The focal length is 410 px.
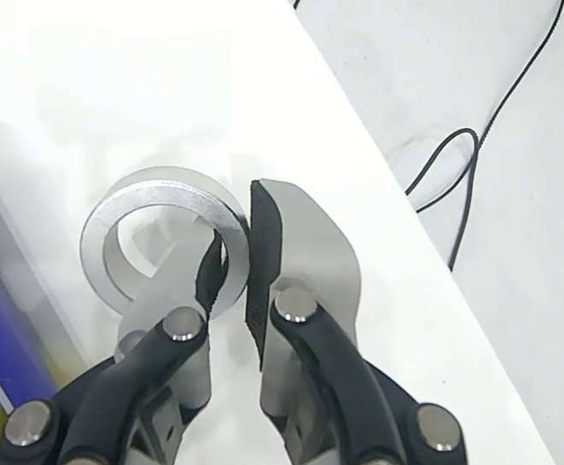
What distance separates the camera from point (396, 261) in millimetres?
157

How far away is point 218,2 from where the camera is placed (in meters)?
0.132

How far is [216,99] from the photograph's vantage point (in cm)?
13.9

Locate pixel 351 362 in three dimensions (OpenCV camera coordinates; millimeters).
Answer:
(12, 23, 78)

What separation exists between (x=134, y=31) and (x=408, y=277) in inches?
5.19

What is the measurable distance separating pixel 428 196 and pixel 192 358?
0.745 m

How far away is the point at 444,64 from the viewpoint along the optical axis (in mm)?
708

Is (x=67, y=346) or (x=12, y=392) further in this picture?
(x=67, y=346)

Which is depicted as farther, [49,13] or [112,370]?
[49,13]

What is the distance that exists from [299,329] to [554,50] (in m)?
0.871

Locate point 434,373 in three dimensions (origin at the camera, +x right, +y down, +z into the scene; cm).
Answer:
(5.9, 5.4, 16.9)

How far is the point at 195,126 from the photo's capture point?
0.460 feet

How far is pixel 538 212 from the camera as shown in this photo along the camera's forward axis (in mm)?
784

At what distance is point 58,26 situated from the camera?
0.421ft

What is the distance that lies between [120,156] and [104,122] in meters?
0.013

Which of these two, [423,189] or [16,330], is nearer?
[16,330]

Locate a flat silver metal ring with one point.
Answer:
(165,246)

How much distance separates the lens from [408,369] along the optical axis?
168 mm
